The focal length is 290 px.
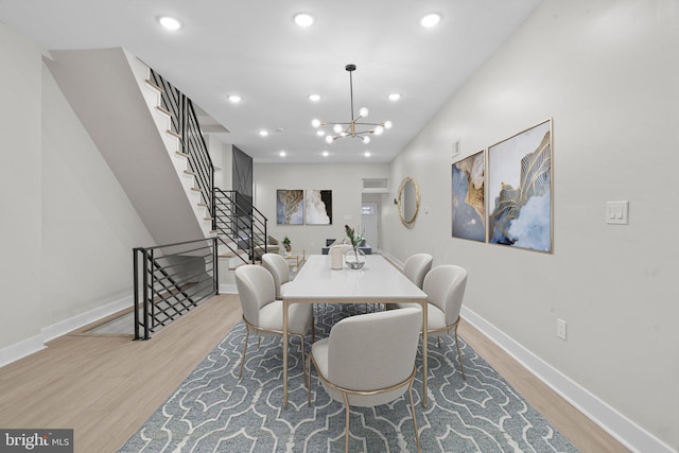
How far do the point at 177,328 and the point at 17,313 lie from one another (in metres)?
1.25

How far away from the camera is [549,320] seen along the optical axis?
2.09m

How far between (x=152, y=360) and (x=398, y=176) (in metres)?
6.12

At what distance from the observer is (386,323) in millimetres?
1212

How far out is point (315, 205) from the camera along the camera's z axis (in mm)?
8453

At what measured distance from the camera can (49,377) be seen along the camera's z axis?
7.09ft

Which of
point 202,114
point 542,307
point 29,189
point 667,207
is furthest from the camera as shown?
point 202,114

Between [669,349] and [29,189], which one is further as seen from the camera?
[29,189]

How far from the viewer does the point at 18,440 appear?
1568mm

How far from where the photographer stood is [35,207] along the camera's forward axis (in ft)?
8.50

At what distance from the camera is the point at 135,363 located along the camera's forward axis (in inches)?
93.5

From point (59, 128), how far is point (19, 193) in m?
1.04

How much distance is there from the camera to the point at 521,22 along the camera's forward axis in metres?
2.33

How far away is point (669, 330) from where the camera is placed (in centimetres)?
133

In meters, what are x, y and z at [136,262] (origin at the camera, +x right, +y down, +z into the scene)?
(-2.01, 0.36, 2.84)

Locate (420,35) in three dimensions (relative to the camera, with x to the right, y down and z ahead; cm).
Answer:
(70, -165, 248)

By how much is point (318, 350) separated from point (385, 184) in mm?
7655

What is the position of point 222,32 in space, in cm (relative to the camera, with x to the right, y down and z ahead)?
(-100, -165, 245)

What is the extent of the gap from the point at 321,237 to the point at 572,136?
702 centimetres

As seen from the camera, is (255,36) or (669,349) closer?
(669,349)

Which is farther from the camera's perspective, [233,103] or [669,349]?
[233,103]

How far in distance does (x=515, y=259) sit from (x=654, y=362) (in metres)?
1.14

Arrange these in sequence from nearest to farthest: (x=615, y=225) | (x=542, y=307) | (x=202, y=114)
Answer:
(x=615, y=225) < (x=542, y=307) < (x=202, y=114)
